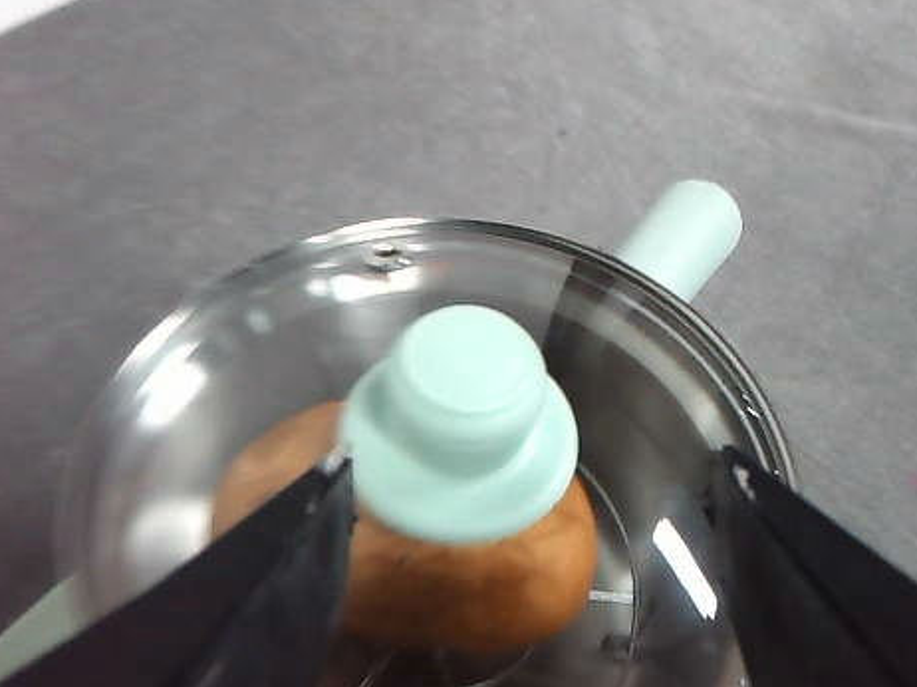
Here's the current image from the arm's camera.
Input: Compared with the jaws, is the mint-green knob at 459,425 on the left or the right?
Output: left
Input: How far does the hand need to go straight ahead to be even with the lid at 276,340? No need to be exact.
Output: approx. 4 inches
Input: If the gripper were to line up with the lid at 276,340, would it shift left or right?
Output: left
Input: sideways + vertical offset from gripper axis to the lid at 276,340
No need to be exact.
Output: 3 inches left, then 1 inch down
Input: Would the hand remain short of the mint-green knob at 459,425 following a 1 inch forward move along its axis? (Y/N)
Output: Y
